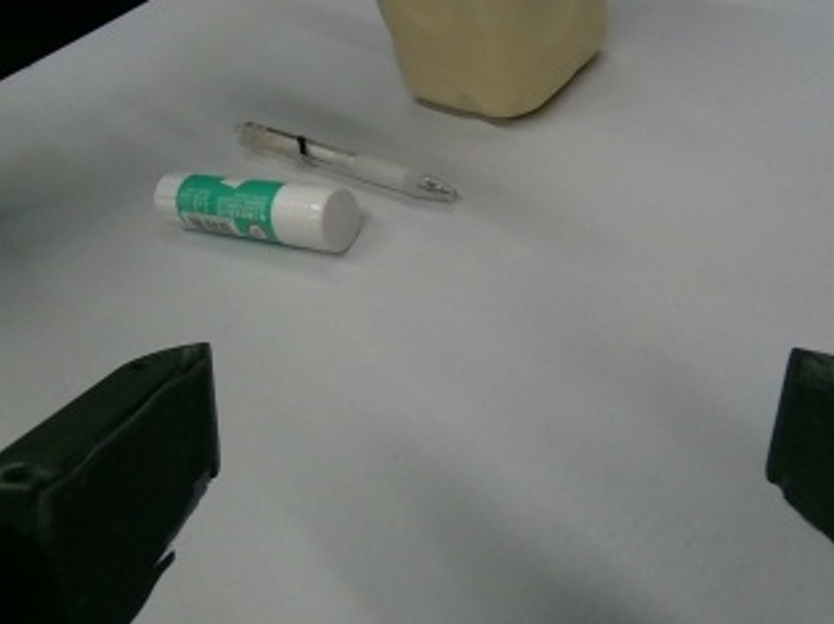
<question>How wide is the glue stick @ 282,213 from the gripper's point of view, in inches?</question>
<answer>0.9 in</answer>
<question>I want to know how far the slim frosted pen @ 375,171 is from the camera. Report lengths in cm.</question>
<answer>25.5 cm</answer>
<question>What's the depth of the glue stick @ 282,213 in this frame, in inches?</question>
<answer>9.0 in</answer>
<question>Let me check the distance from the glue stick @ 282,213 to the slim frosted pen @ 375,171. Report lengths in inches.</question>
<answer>1.9 in</answer>
